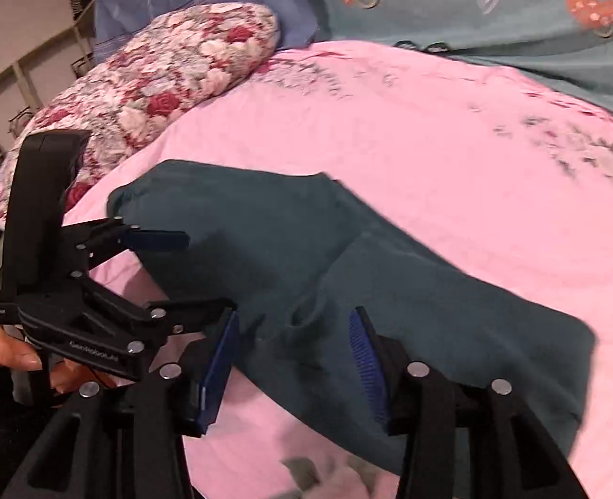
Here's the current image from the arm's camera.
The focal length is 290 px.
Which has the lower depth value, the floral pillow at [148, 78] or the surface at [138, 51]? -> floral pillow at [148, 78]
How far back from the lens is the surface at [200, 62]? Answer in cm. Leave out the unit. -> 51.8
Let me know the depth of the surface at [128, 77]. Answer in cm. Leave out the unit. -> 50.3
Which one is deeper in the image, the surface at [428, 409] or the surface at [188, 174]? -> surface at [188, 174]
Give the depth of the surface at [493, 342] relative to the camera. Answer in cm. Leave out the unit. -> 15.8
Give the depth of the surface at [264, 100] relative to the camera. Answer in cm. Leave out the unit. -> 49.9
